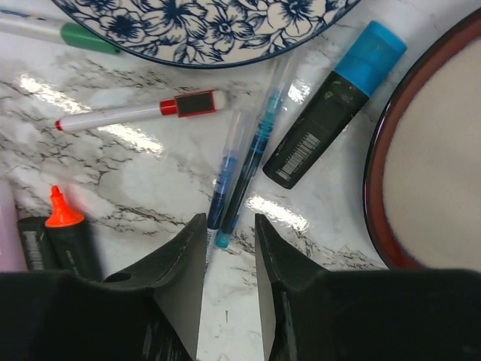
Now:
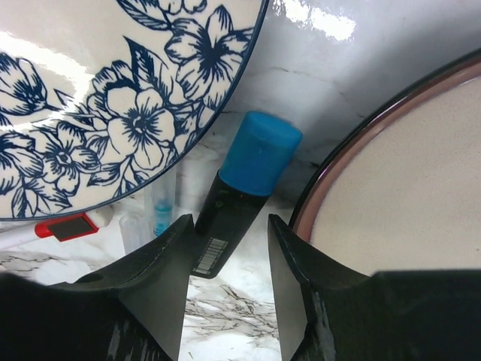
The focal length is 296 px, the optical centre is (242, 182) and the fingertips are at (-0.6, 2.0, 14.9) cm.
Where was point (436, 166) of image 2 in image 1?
out of view
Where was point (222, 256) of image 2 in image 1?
[309, 159]
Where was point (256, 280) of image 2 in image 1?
[323, 214]
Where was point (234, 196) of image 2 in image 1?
[343, 88]
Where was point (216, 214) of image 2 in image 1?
[321, 105]
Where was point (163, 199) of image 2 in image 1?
[280, 90]
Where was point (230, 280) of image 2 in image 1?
[299, 208]
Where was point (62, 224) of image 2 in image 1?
[188, 99]
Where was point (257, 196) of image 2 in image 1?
[362, 93]
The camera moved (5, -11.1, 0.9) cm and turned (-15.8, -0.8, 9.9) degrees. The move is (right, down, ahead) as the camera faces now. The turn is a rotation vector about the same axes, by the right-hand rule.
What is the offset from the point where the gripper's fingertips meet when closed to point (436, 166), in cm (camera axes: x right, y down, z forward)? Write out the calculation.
Match in image 1: out of view, so can't triangulate
Depth by eye ≈ 13.5 cm
Right of the camera ≈ 9.0 cm
Down from the camera ≈ -0.7 cm
Offset = (right, down, depth) - fingertips = (9.0, -0.7, 13.5) - (-0.6, 2.0, 14.9) = (9.6, -2.7, -1.4) cm
Between the fingers? no
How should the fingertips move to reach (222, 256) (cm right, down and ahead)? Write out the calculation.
Match in image 1: (309, 159)
Lens distortion: small
Corrected for the turn = (309, 159) rotated by (15.8, 0.8, -9.9) degrees = (305, 60)
Shift in y = 60 - 256 = -196 px
Pixels from centre = 60 - 182 = -122 px
Depth = (focal length × move down - pixels from centre × move ahead) / shift = (296 × (-11.1) - (-122) × 0.9) / (-196) = (-3285.6 - (-109.8)) / (-196) = -3175.8 / (-196) = 16.2 cm
Right of the camera = (x - centre x) × depth / focal length = (222 - 242) × 16.2 / 296 = -1.1 cm
Down from the camera = (y - centre y) × depth / focal length = (256 - 182) × 16.2 / 296 = 4.0 cm
Offset = (right, down, depth) - fingertips = (-1.1, 4.0, 16.2) - (-0.6, 2.0, 14.9) = (-0.5, 2.0, 1.3) cm
Between the fingers? no
